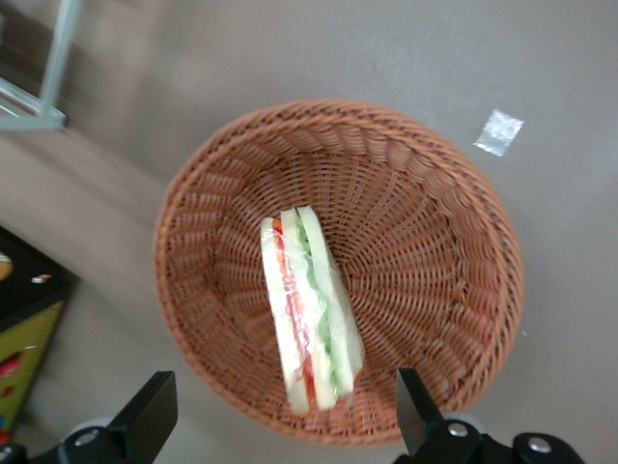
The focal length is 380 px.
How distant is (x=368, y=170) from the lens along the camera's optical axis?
30.8cm

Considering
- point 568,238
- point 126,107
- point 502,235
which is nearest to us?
point 502,235

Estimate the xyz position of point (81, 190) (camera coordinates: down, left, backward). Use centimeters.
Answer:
(-4.7, 23.2, -37.5)

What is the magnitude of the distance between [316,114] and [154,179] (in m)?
0.184

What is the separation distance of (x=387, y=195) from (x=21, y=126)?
12.46 inches

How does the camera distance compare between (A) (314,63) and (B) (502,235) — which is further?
(A) (314,63)

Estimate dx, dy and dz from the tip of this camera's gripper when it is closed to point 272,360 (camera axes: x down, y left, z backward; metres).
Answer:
(0.070, 0.027, -0.212)

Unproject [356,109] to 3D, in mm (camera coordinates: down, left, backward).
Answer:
(-86, -30, -252)

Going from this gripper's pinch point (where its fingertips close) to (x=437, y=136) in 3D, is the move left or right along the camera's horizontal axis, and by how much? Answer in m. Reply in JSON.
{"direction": "right", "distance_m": 0.096}

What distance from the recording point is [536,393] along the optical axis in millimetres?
347

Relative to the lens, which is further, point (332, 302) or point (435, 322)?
point (435, 322)

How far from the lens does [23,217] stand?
1.304ft

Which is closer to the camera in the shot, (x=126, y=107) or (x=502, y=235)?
(x=502, y=235)

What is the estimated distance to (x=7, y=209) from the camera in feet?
1.308

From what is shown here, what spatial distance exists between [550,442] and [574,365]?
30.4 centimetres

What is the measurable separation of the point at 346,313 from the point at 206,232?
15.0 centimetres

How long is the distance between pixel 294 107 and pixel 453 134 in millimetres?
131

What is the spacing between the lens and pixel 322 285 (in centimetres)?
27.2

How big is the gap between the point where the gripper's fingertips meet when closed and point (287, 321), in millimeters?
103

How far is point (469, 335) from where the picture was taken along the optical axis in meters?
0.303

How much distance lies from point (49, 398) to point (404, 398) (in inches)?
20.27

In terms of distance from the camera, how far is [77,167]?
0.368 metres

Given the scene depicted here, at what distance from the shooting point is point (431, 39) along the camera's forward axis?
28.2 cm

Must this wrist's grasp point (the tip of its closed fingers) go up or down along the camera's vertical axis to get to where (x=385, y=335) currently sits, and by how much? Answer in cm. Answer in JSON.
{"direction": "down", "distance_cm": 3.7}

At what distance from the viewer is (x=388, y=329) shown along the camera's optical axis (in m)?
0.339

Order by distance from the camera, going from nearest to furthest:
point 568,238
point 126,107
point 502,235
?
1. point 502,235
2. point 568,238
3. point 126,107

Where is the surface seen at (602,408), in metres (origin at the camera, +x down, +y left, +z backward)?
(0.155, -0.263, -0.339)
